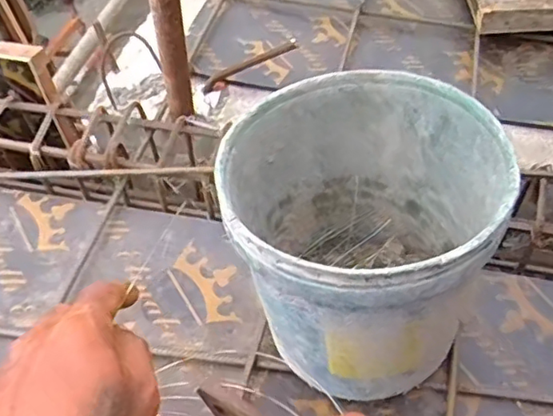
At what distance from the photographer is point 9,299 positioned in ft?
3.11

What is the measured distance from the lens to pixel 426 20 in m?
1.35

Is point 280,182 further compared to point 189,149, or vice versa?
point 189,149

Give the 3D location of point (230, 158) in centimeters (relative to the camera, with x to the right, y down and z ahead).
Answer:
(-4.9, -5.3, 65.7)

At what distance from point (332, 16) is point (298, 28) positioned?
82 millimetres

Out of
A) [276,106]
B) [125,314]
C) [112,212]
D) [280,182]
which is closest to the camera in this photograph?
[276,106]

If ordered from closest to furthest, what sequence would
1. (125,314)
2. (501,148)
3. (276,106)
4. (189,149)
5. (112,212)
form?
(501,148) < (276,106) < (125,314) < (112,212) < (189,149)

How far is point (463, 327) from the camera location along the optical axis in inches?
33.07

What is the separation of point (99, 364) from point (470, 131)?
0.53 metres

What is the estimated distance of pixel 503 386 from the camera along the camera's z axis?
0.79 m

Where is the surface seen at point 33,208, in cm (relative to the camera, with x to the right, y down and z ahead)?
(-41.6, 0.4, 104.5)

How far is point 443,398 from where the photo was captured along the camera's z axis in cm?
77.9

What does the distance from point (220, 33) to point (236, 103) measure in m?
0.21

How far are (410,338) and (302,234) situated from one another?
286 millimetres

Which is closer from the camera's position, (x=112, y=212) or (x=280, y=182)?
(x=280, y=182)

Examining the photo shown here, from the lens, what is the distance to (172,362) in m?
0.85

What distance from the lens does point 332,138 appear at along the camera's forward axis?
78.7 centimetres

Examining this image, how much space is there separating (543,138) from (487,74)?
18.5 centimetres

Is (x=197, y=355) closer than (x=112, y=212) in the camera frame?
Yes

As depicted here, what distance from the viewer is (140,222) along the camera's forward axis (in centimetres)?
102.3

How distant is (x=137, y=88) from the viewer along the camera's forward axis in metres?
1.26

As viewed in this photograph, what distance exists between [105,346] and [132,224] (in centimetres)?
74.5

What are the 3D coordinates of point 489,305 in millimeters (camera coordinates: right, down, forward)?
(325, 148, 865)
